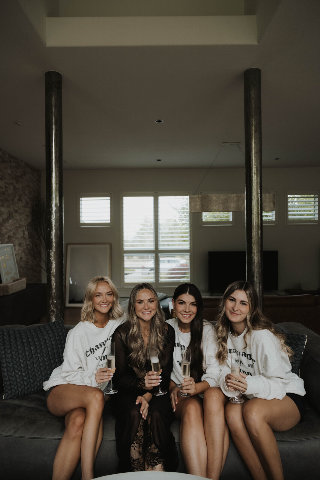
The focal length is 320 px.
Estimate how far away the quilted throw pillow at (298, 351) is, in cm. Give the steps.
Opposite edges: (297, 333), (292, 372)
True size ≈ 25.3 cm
Size in the image = sqrt((297 - 292)^2 + (372 - 333)^2) = 39 px
Distance = focal length * true size / size in the image = 320 * 25.3 / 39 = 207.6 cm
